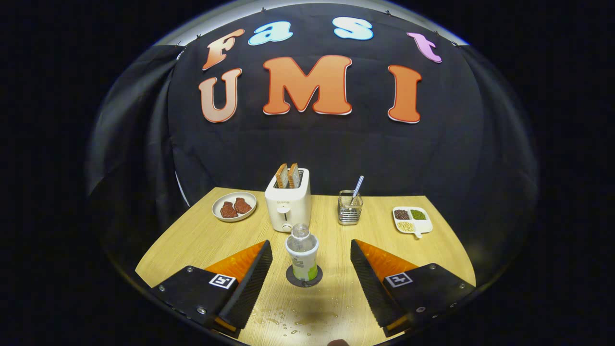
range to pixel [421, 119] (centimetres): 47.1
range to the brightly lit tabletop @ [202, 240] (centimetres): 39.1
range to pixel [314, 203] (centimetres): 62.3
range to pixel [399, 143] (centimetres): 53.9
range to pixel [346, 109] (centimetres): 51.1
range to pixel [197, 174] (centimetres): 79.2
